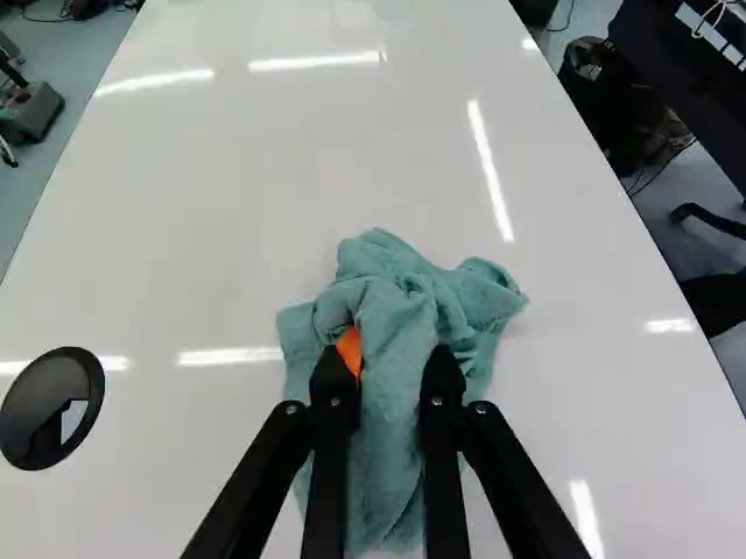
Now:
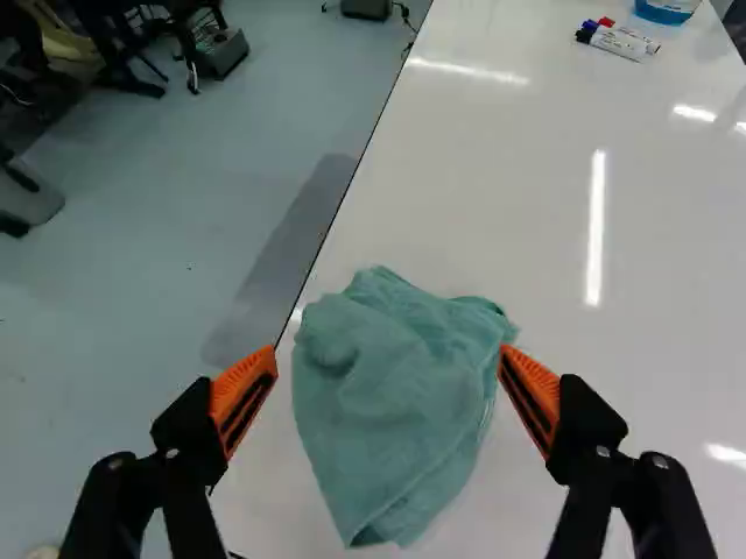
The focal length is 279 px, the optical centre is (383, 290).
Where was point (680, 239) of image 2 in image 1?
[404, 159]
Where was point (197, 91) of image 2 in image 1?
[15, 162]
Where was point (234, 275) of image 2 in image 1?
hidden
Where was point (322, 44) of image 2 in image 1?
hidden
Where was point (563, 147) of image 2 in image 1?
[278, 99]
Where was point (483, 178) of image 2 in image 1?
[183, 161]
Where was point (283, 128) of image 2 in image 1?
hidden
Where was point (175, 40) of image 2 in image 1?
out of view
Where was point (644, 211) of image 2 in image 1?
[365, 142]
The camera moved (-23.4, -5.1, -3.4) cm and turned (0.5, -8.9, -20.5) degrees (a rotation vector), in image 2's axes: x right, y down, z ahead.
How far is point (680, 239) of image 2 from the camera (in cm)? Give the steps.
Match in image 1: (404, 159)
Lens distortion: too large to triangulate
Depth by eye ≈ 31.6 cm
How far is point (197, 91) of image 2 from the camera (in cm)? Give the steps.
Match in image 1: (15, 162)
Lens distortion: too large to triangulate
Depth by eye ≈ 172.7 cm
